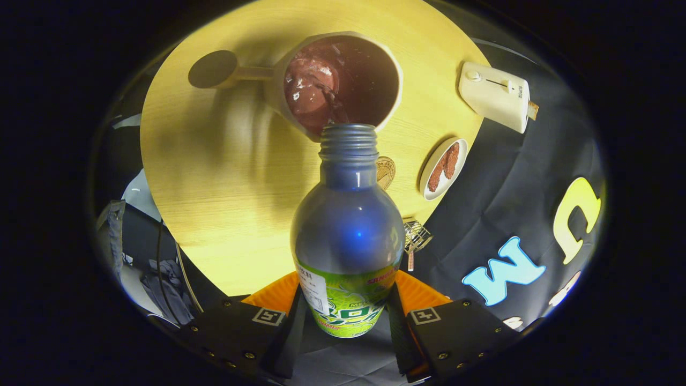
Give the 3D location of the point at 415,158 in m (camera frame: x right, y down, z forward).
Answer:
(0.135, -0.093, 0.320)

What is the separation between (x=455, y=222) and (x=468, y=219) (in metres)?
0.057

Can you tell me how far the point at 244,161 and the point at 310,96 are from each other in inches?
4.29

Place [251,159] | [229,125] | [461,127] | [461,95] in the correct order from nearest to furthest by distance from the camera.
1. [229,125]
2. [251,159]
3. [461,95]
4. [461,127]

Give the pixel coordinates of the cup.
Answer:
(343,81)

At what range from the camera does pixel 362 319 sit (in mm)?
100

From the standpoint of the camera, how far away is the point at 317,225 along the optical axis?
0.077m

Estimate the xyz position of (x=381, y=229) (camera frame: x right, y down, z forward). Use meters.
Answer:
(0.016, 0.015, 0.078)

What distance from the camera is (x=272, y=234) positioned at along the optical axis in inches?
10.30

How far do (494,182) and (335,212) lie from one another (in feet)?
2.153

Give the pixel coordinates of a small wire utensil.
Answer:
[415,238]

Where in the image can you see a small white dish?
(444, 167)

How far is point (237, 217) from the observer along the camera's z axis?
0.212 m

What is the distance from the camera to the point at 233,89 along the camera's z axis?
113 mm

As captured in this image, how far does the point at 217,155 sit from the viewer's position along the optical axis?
15.1 centimetres

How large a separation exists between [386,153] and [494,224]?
0.547m

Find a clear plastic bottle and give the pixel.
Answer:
[347,230]

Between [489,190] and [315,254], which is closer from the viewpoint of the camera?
[315,254]

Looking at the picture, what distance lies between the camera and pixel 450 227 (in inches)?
24.08

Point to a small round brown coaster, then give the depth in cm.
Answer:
[386,171], 30.4 cm

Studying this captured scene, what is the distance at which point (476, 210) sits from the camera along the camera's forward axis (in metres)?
0.522

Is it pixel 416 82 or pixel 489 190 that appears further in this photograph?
pixel 489 190

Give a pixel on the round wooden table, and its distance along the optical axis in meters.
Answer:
(214,176), 0.162 meters
